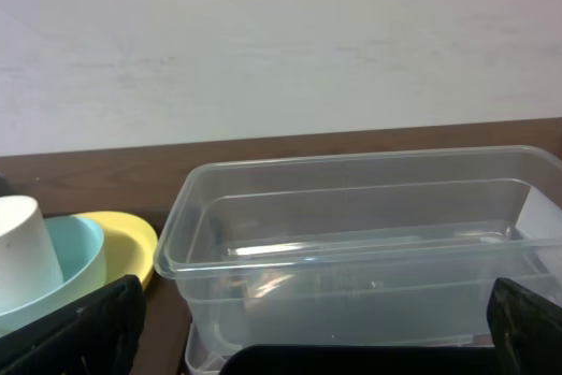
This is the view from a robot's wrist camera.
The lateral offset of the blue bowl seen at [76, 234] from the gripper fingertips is twenty-three centimetres to the left.
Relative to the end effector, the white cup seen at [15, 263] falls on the left.
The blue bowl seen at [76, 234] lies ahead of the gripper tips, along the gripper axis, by twenty-one centimetres.
